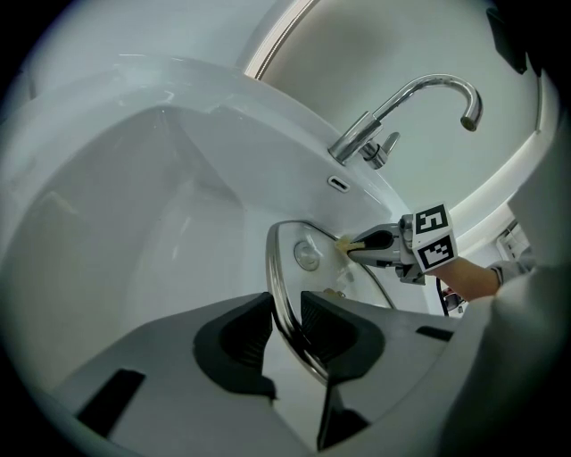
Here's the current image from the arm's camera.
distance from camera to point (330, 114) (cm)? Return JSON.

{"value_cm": 31.8}

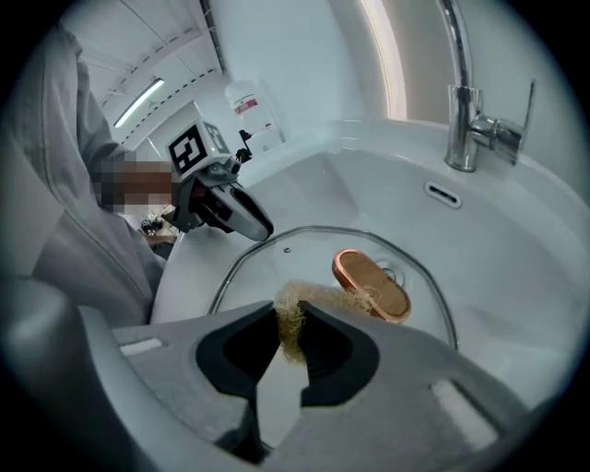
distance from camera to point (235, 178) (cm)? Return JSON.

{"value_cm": 22.0}

